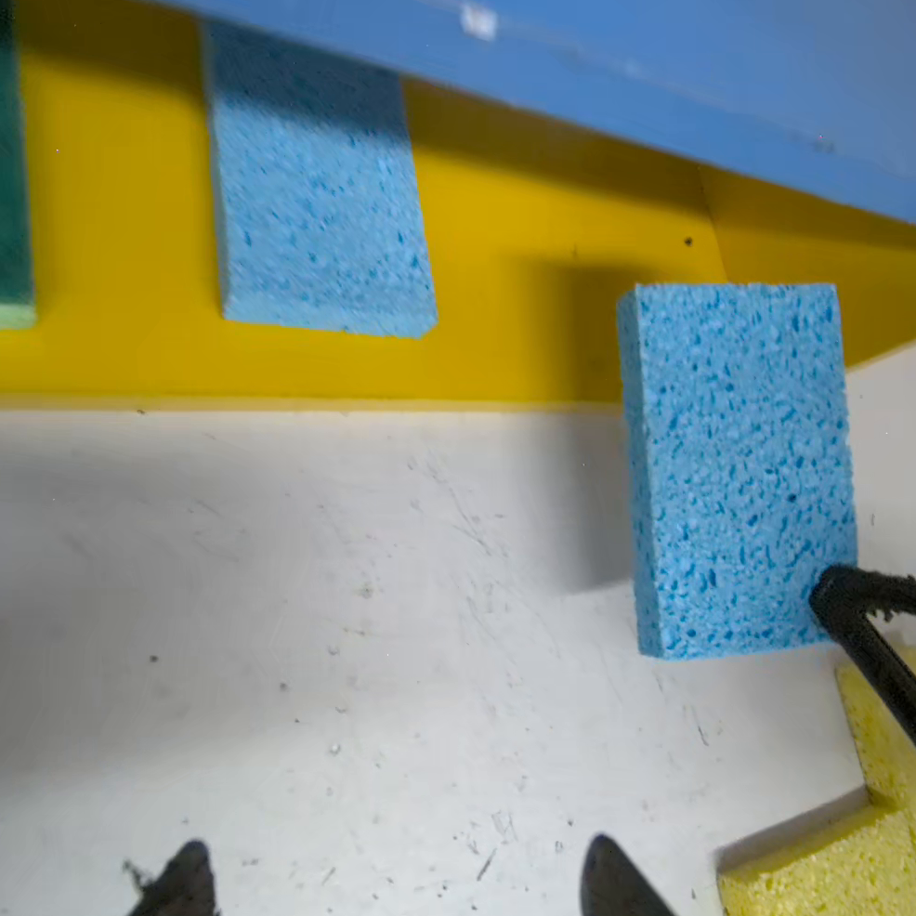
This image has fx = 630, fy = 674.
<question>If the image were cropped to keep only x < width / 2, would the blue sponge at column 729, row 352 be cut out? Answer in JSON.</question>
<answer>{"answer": "yes"}</answer>
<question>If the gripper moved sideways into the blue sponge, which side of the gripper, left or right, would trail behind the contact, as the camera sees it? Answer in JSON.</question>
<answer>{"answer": "left"}</answer>
